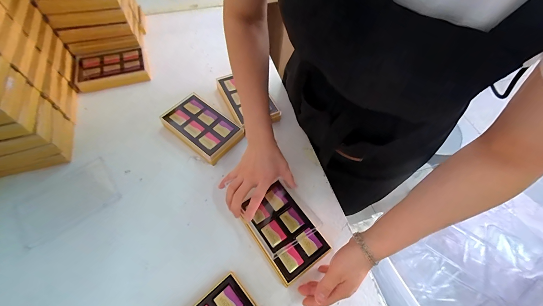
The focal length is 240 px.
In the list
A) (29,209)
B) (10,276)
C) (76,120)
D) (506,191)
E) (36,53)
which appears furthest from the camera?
(76,120)

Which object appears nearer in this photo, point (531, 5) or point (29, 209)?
point (531, 5)

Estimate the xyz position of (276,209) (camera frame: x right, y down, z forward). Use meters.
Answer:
(0.009, 0.107, 0.466)

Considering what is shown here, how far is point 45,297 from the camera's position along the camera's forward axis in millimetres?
406

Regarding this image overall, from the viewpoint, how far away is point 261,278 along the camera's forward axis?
1.412 ft

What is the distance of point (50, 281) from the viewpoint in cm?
41.8

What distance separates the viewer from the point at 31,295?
403 mm

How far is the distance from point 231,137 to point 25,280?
0.432 metres

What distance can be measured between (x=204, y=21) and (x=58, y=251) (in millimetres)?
741

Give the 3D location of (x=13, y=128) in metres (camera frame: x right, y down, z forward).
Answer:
(-0.454, -0.042, 0.430)

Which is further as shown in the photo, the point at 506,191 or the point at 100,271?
the point at 100,271

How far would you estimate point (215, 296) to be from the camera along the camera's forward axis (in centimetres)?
39.2

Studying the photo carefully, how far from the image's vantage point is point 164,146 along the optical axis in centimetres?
56.9

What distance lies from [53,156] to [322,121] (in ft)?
1.821

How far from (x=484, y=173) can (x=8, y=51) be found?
78.8 cm

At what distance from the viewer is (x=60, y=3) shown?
0.575 m

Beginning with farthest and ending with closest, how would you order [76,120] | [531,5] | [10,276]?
[76,120] → [10,276] → [531,5]

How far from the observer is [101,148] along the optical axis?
542 mm

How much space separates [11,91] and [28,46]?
0.133 meters

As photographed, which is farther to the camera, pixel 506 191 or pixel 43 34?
pixel 43 34

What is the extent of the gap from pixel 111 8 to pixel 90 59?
6.07 inches

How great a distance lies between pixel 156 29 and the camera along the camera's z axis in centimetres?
76.5

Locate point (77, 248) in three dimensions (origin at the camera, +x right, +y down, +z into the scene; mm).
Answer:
(-361, 176, 453)
